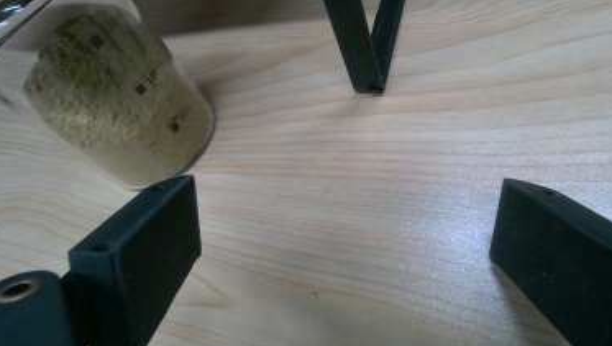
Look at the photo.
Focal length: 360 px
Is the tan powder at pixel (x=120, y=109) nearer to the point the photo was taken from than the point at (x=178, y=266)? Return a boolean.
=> false
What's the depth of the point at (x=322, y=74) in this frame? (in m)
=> 0.147
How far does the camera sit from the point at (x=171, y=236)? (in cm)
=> 7.6
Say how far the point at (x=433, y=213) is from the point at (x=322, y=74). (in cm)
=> 7.6
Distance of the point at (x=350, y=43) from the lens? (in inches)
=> 4.4
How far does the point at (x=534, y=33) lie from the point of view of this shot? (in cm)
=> 12.3
